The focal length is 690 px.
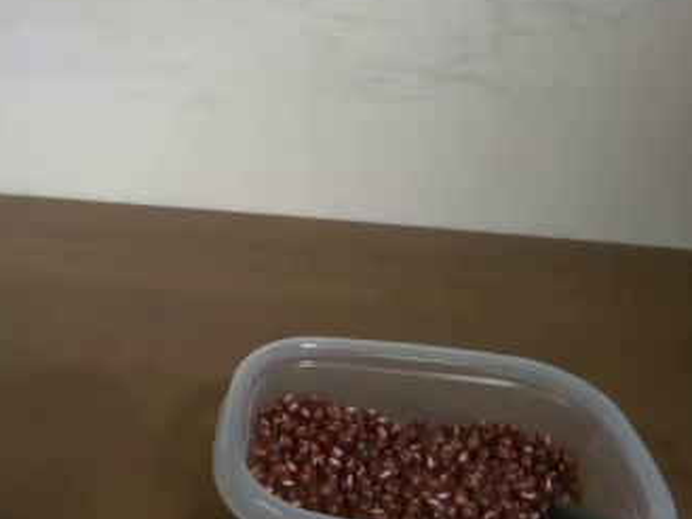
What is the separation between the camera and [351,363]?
31.7 cm

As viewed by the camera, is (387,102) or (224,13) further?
(387,102)

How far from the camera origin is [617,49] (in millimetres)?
583

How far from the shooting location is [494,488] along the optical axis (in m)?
0.28

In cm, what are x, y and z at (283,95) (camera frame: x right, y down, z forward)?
(-5.4, -13.8, 58.2)

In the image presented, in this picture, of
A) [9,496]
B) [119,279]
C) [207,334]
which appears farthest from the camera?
[119,279]

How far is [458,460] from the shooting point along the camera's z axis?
296 millimetres

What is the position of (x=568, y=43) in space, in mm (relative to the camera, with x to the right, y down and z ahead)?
(167, -167, 578)

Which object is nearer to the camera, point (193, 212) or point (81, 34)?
point (81, 34)

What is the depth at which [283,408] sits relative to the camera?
0.30 metres

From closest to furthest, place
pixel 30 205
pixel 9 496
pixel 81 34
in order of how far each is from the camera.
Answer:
1. pixel 9 496
2. pixel 81 34
3. pixel 30 205

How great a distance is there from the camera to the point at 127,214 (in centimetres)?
59.4

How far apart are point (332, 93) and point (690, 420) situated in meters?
0.34

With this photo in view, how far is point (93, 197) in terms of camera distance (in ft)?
2.01

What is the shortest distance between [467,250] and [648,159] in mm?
163

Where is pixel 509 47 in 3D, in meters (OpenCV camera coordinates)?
(0.124, -0.166, 0.577)

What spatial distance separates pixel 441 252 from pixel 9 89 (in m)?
0.40

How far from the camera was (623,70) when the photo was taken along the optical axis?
589 millimetres

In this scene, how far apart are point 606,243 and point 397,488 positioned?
0.44 metres

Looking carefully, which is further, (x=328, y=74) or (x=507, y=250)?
(x=507, y=250)

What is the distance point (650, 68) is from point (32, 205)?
0.53 meters

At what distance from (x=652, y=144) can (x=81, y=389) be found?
1.621ft

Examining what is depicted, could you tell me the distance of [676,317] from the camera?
54.4 cm
